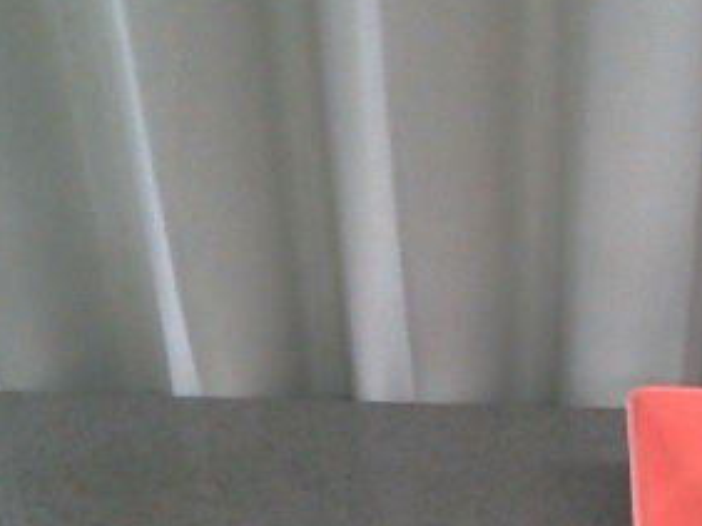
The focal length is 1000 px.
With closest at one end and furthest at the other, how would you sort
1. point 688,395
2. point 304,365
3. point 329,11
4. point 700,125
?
1. point 688,395
2. point 700,125
3. point 329,11
4. point 304,365

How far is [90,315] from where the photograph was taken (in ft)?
2.663

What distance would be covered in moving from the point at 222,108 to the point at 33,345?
0.253 m

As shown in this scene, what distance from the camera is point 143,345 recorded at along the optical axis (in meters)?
0.808

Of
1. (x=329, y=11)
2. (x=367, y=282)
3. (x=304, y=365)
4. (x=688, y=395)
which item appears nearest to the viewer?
(x=688, y=395)

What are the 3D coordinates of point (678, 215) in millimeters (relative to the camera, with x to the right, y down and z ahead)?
(211, -32, 628)

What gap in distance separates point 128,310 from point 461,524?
342 mm

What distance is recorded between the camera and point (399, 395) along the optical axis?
2.446ft

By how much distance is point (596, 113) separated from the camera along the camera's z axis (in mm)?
625

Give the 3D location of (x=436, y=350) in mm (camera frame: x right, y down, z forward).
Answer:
(62, 63, 720)

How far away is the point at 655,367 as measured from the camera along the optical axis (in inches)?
26.73

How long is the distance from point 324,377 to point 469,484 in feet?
0.647

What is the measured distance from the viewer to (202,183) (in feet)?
2.330

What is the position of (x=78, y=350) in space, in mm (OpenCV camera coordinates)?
(-211, 70, 817)

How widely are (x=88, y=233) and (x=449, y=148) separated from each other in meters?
0.292

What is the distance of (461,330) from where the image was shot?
0.715 meters

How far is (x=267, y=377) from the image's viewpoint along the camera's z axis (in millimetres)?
786

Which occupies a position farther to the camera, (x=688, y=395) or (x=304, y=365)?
(x=304, y=365)

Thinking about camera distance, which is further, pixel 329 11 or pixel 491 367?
pixel 491 367

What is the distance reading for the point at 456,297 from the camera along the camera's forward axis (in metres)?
0.705

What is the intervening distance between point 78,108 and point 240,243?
0.467ft

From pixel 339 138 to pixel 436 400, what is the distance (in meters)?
0.203
